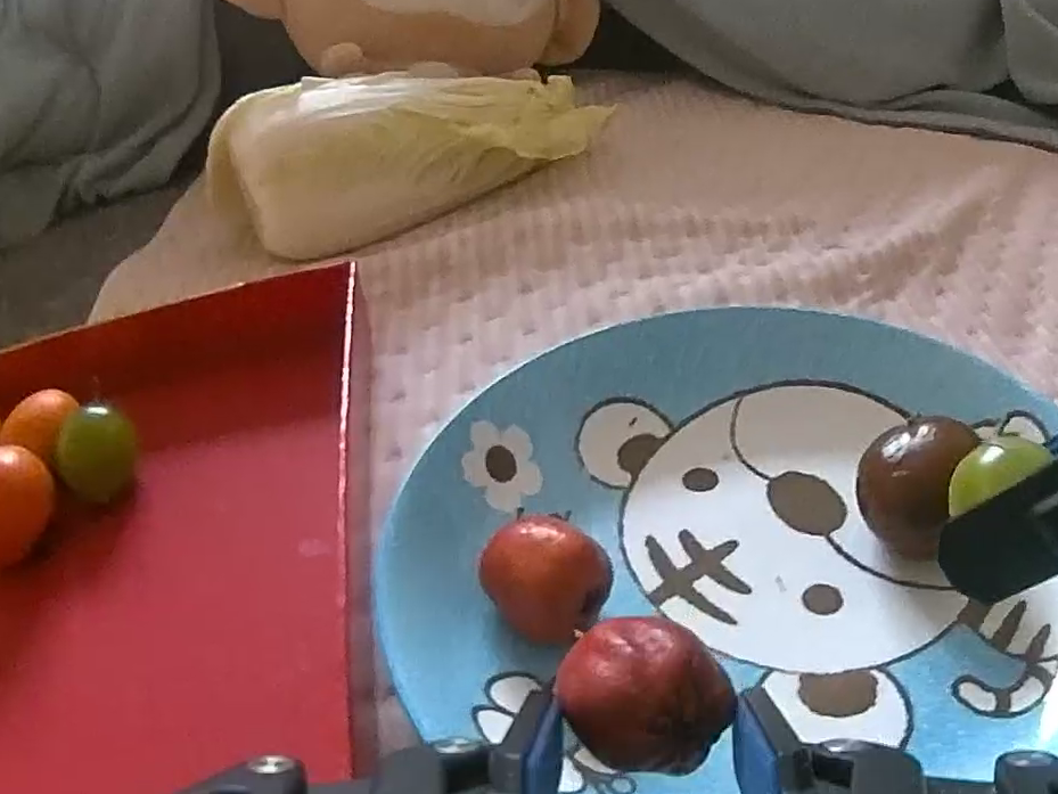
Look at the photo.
Prompt: which one closer to camera, the red tray or the red fruit near (644, 695)?
Response: red fruit

Prompt: I'm wondering whether the red fruit near (644, 695) is less wide than 0.02 metres. Reply YES or NO.
Response: NO.

Prompt: Is the green tomato near (992, 464) nearer the camera than the plate near (700, 442), or is it the reverse?
Response: green tomato

